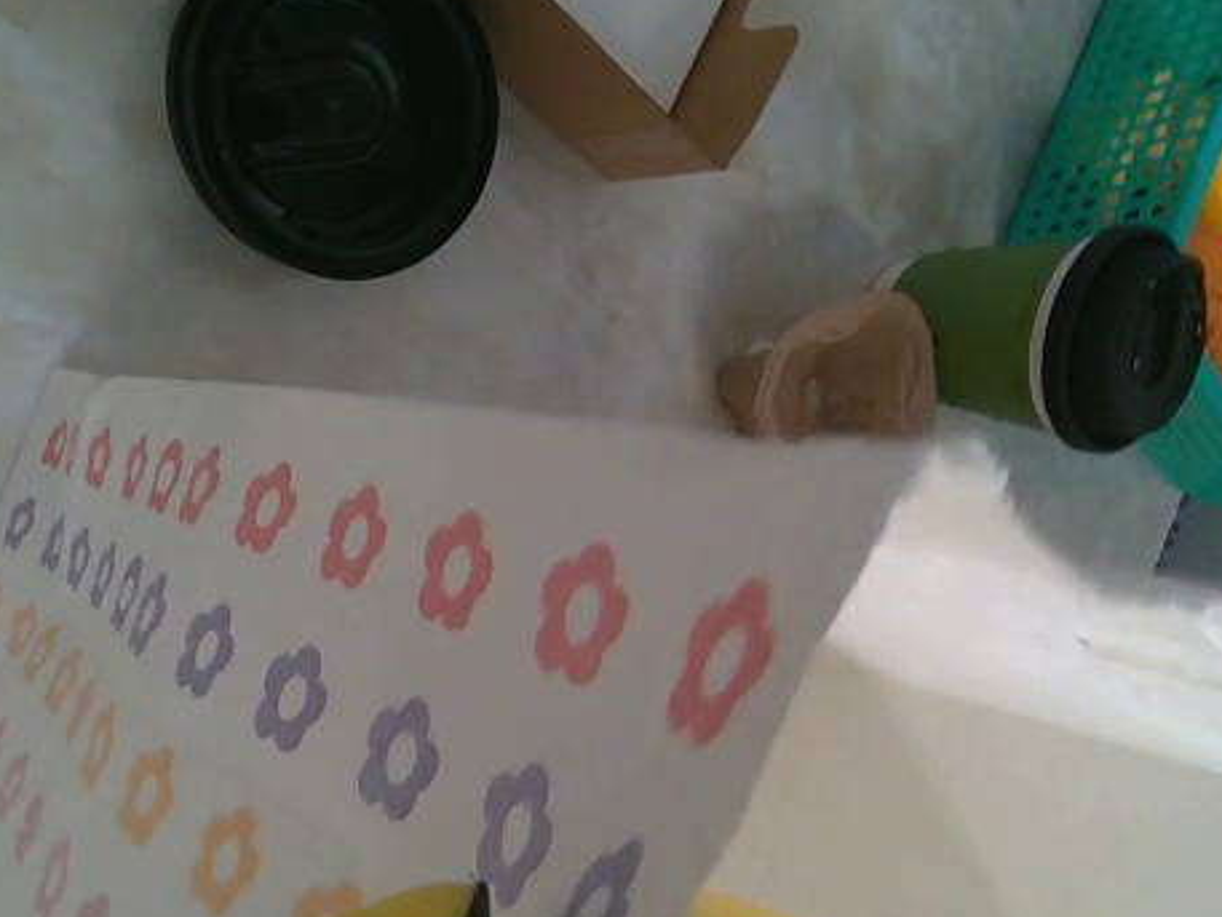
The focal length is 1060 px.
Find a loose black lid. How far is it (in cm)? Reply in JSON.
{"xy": [332, 97], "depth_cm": 29.3}
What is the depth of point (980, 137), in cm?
50.6
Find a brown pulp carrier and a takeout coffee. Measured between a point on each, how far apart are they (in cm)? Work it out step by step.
Brown pulp carrier: at (832, 367), depth ≈ 43.6 cm
Takeout coffee: at (1036, 332), depth ≈ 39.6 cm
Offset in the image plane ≈ 6.7 cm
Depth offset = 43.6 − 39.6 = 4.0 cm
Total distance = √(offset in the image plane² + depth offset²) = √(6.7² + 4.0²) = 7.8 cm
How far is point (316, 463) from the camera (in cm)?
15.8
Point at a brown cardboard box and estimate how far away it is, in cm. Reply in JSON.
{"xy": [648, 25], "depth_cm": 36.1}
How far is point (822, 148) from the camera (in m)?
0.443
